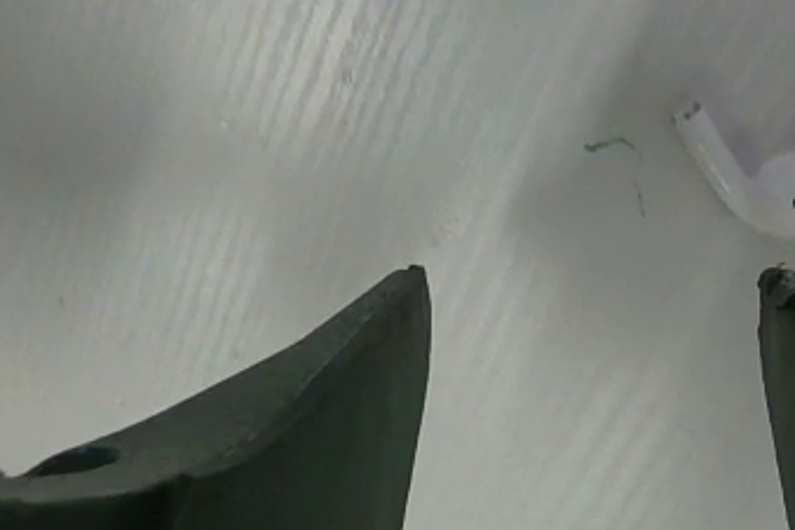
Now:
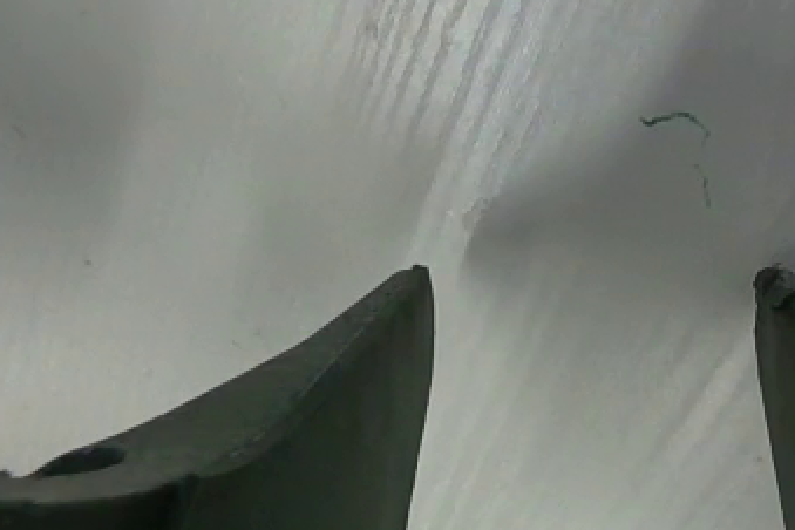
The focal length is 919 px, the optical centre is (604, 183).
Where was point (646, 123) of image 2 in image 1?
[589, 148]
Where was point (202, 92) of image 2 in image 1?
[185, 136]
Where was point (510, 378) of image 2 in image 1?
[472, 379]
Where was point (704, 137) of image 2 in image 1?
[638, 157]
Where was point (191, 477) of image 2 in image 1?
on the gripper
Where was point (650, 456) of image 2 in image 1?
[599, 437]
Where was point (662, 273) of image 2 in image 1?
[605, 275]
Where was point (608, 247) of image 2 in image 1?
[559, 255]
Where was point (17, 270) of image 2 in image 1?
out of view
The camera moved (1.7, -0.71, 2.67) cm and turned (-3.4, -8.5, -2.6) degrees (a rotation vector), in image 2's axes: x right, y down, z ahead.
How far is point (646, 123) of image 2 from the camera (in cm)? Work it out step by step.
In image 1: (589, 148)
Lens distortion: small
Corrected for the turn = (589, 148) rotated by (3.4, 8.5, 2.6) degrees = (729, 95)
Disparity in x = 729 - 646 = 83 px
Pixels from centre = 729 - 604 = 125 px
Depth = (focal length * move right - pixels from centre * move ahead) / disparity = (919 * 1.7 - 125 * 2.67) / 83 = (1562.3 - 333.75) / 83 = 1228.55 / 83 = 14.8 cm
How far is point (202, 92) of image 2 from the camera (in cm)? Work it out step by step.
In image 1: (185, 136)
Lens distortion: small
Corrected for the turn = (185, 136) rotated by (3.4, 8.5, 2.6) degrees = (342, 70)
Disparity in x = 342 - 202 = 140 px
Pixels from centre = 342 - 604 = -262 px
Depth = (focal length * move right - pixels from centre * move ahead) / disparity = (919 * 1.7 - (-262) * 2.67) / 140 = (1562.3 - (-699.54)) / 140 = 2261.84 / 140 = 16.2 cm
